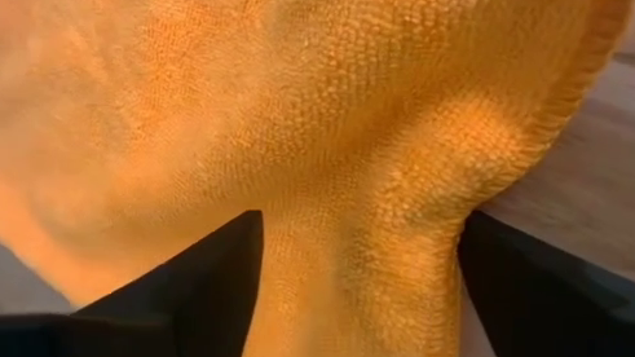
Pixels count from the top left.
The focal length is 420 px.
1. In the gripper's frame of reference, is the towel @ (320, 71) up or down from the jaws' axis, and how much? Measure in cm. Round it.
It's 4 cm up.
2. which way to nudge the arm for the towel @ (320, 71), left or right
Left, I think.
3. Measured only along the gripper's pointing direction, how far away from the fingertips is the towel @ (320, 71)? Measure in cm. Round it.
2 cm in the pointing direction.
